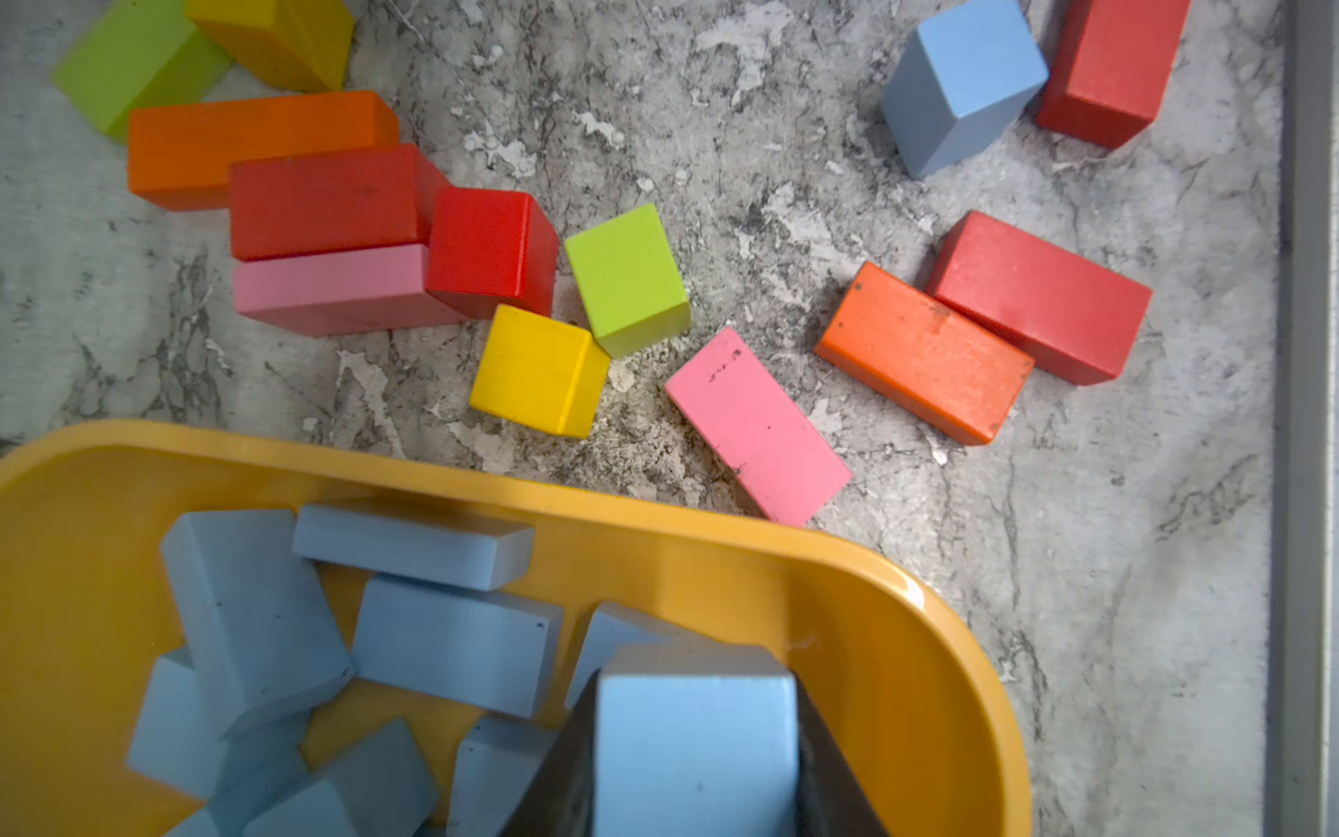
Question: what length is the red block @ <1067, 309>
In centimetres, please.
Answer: 6.2 centimetres, roughly.

